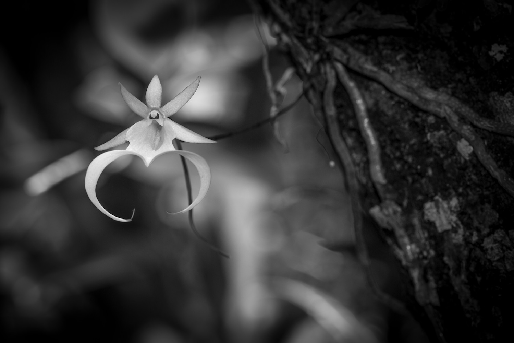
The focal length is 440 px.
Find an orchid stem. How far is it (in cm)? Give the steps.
Position in the image: (190, 203)
Edge pixels: (175, 140), (221, 255)
Size in the image = sqrt((221 - 175)**2 + (255 - 140)**2) = 124 px
Actual size ~ 8.3 cm
Depth = focal length * actual size / size in the image = 440 * 8.3 / 124 = 29.5 cm
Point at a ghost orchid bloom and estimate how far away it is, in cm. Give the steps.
Position in the image: (151, 140)
Edge pixels: (88, 195), (199, 82)
Size in the image = sqrt((199 - 88)**2 + (195 - 82)**2) = 158 px
Actual size ~ 8.9 cm
Depth = focal length * actual size / size in the image = 440 * 8.9 / 158 = 24.8 cm
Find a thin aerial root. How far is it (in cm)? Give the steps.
Position in the image: (351, 189)
Edge pixels: (327, 63), (394, 310)
Size in the image = sqrt((394 - 327)**2 + (310 - 63)**2) = 256 px
Actual size ~ 17.3 cm
Depth = focal length * actual size / size in the image = 440 * 17.3 / 256 = 29.7 cm
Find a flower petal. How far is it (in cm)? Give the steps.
Position in the image: (96, 174)
Edge pixels: (98, 209), (106, 152)
Size in the image = sqrt((106 - 98)**2 + (209 - 152)**2) = 58 px
Actual size ~ 3.1 cm
Depth = focal length * actual size / size in the image = 440 * 3.1 / 58 = 23.5 cm
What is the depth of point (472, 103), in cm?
26.0
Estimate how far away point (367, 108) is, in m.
0.28
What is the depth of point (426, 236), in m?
0.27
